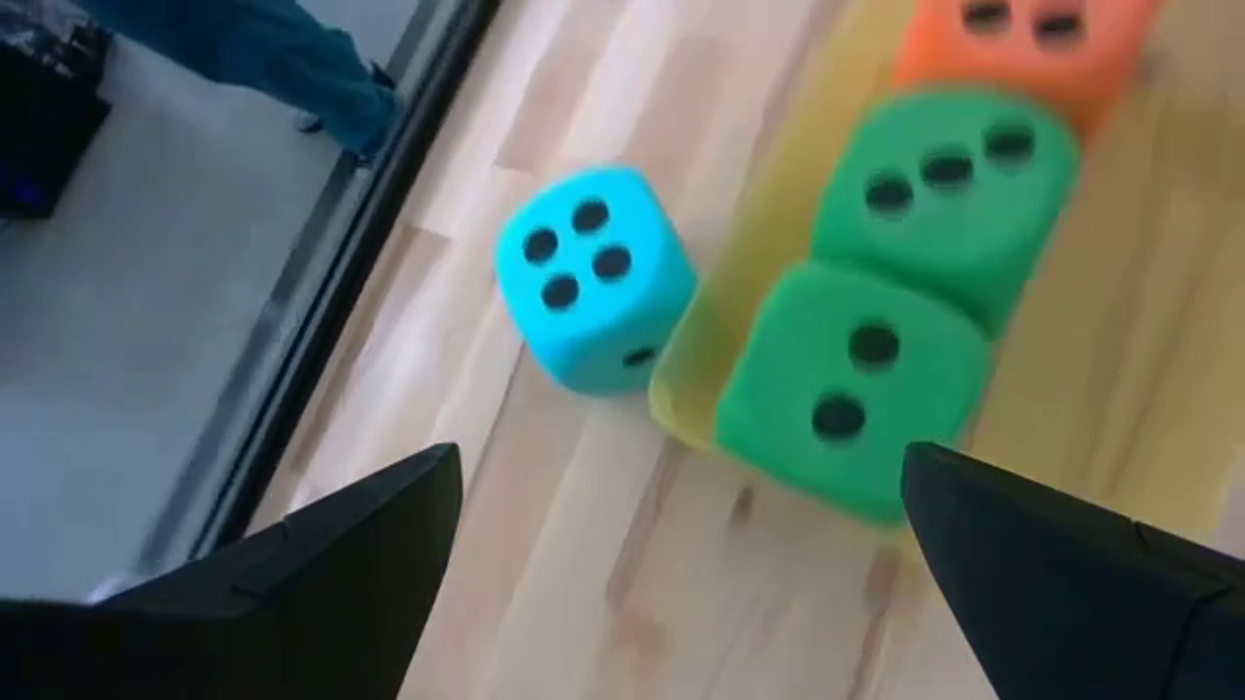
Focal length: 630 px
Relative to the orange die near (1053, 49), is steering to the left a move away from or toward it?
away from
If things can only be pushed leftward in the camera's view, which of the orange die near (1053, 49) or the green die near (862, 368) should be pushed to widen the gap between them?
the green die
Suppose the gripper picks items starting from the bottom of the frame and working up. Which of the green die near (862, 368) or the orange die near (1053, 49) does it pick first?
the green die
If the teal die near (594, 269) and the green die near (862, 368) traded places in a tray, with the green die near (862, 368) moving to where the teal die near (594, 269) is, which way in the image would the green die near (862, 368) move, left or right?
left
